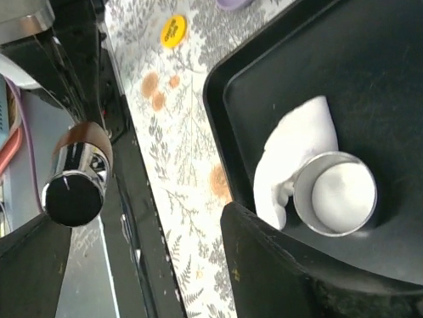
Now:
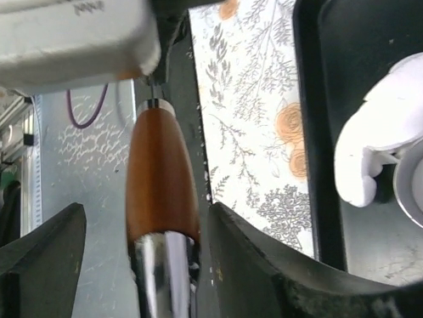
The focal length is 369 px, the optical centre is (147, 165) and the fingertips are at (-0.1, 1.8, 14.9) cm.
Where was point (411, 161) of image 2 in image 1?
[307, 187]
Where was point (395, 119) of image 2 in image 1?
[285, 157]
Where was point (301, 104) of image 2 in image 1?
[222, 162]
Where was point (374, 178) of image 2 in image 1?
[283, 207]
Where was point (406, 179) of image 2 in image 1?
[306, 200]
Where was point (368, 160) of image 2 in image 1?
[276, 192]
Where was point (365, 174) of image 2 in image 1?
[276, 203]
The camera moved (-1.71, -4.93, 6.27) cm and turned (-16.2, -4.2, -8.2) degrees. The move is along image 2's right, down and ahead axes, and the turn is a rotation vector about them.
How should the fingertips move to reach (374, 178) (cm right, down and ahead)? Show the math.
Same point in image 1: (283, 207)
Lens distortion: small
Corrected for the turn = (283, 207) rotated by (16.2, 4.2, 8.2) degrees = (315, 124)
Shift in x = 315 - 374 = -59 px
Pixels from centre = 315 - 147 = 168 px
Depth = (focal length × move right - pixels from centre × move ahead) / shift = (369 × (-1.71) - 168 × 6.27) / (-59) = (-630.99 - 1053.36) / (-59) = -1684.35 / (-59) = 28.5 cm
Right of the camera ≈ 17.7 cm
Down from the camera ≈ 1.0 cm
From the fingertips = (right, down, depth) - fingertips = (17.7, 1.0, 28.5) - (-0.1, 1.8, 14.9) = (17.8, -0.8, 13.6) cm
Would closing now pinch that exact spot? no
